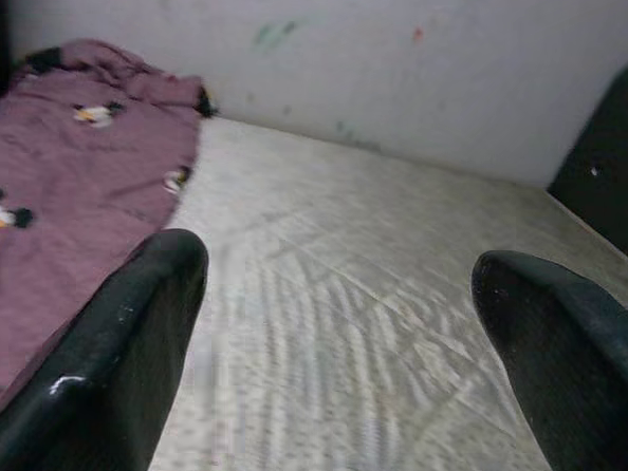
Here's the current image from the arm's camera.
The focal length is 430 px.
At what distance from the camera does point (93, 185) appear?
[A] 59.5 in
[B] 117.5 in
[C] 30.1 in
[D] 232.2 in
[C] 30.1 in
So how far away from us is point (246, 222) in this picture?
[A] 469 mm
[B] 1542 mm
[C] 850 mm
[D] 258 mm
[C] 850 mm
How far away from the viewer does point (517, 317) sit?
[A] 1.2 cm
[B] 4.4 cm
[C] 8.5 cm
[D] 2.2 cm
[C] 8.5 cm
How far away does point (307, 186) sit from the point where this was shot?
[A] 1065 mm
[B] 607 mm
[A] 1065 mm
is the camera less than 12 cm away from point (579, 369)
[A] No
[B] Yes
[B] Yes
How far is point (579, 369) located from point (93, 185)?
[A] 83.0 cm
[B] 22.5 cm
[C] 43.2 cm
[A] 83.0 cm
